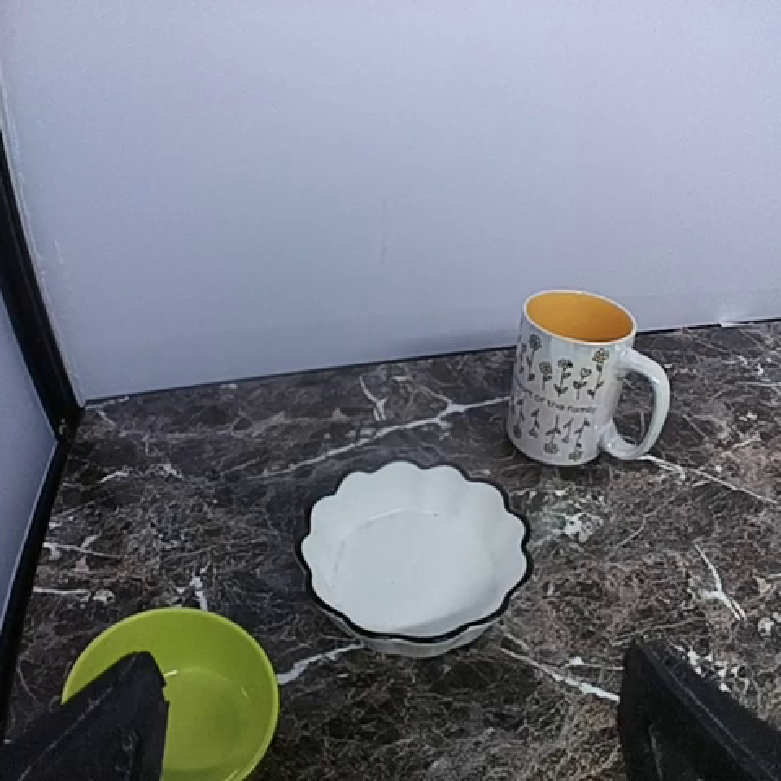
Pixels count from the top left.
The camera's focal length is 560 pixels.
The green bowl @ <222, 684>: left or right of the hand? left
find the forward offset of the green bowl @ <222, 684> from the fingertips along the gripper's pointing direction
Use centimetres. 11.9 centimetres
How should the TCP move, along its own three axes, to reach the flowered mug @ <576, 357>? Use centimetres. right 13.0 centimetres, down 3.8 centimetres and forward 28.3 centimetres
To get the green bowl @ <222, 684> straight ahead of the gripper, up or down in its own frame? down
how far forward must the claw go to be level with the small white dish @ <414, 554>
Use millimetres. 219 millimetres
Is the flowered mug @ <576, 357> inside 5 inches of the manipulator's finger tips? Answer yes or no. no
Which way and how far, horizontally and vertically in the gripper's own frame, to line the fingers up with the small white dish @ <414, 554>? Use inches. right 0.7 inches and down 6.0 inches
